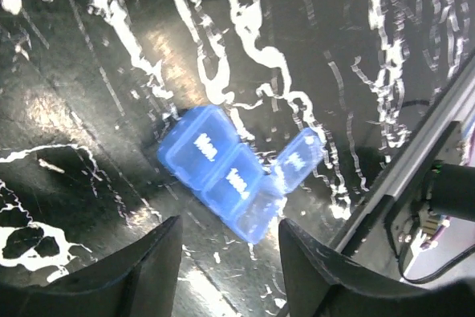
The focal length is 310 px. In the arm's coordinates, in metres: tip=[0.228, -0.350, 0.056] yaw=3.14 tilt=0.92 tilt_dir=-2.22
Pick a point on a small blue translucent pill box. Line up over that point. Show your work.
Small blue translucent pill box: pixel (203, 151)
Spot straight below the gripper: (182, 206)
Gap right in the image ≈ -0.002 m
Gap up in the image ≈ 0.033 m
Image right, in the arm's axes = (cos(yaw), sin(yaw)) = (cos(3.14), sin(3.14)) = (-1.000, 0.002)
Image up, in the arm's axes = (-sin(yaw), cos(yaw)) = (-0.002, -1.000)
Move = gap right * image right + gap up * image up = -0.002 * (-1.000, 0.002) + 0.033 * (-0.002, -1.000) = (0.002, -0.033) m
Goal = tip + move = (0.228, -0.350) + (0.002, -0.033) = (0.230, -0.383) m
Distance to move = sqrt(0.002^2 + (-0.033)^2) = 0.033 m
Lined up to begin with (within 0.02 m)? 0.033 >= 0.02, so no
